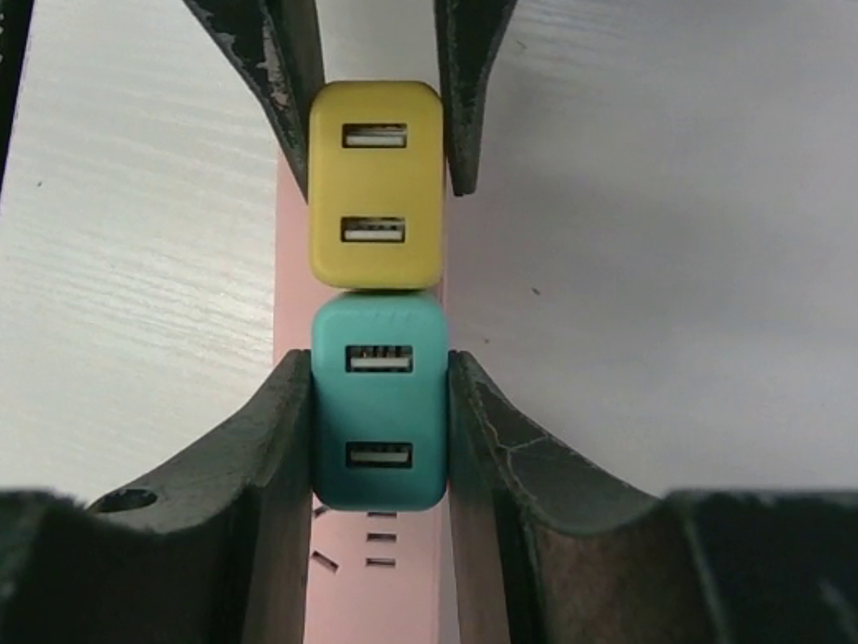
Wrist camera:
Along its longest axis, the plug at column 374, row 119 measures 40mm.
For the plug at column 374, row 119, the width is 25mm.
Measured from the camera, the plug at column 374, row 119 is 135mm away.
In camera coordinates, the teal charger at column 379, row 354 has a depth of 131mm.
